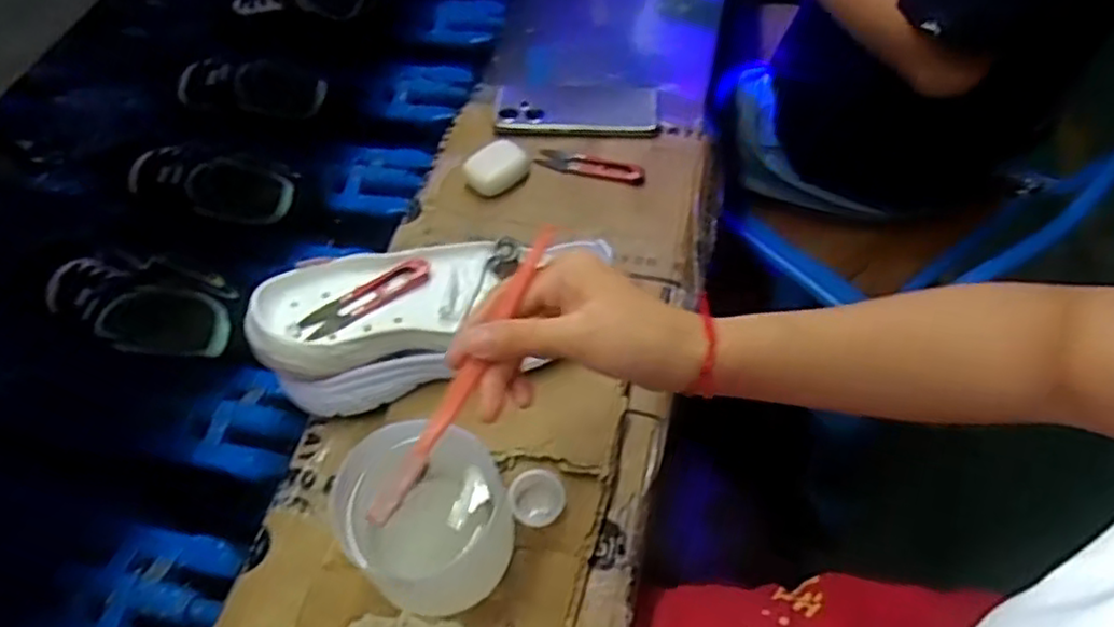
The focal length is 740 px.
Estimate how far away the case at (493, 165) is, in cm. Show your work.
Edge pixels: (469, 188), (524, 149)
Real size ≈ 6.2 cm
Apparent size = √((524 - 469)² + (188 - 149)²) = 67 px
Depth = focal length · real size / apparent size = 740 · 6.2 / 67 = 68.5 cm
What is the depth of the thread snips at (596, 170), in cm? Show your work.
Edge pixels: (536, 157), (645, 178)
Real size ≈ 10.4 cm
Apparent size = √((645 - 536)² + (178 - 157)²) = 111 px
Depth = focal length · real size / apparent size = 740 · 10.4 / 111 = 69.3 cm
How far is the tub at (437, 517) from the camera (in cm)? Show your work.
Edge pixels: (421, 419), (422, 616)
Real size ≈ 11.9 cm
Apparent size = √((422 - 421)² + (616 - 419)²) = 197 px
Depth = focal length · real size / apparent size = 740 · 11.9 / 197 = 44.7 cm
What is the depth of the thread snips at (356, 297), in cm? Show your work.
Edge pixels: (297, 332), (427, 261)
Real size ≈ 10.5 cm
Apparent size = √((427 - 297)² + (332 - 261)²) = 148 px
Depth = focal length · real size / apparent size = 740 · 10.5 / 148 = 52.5 cm
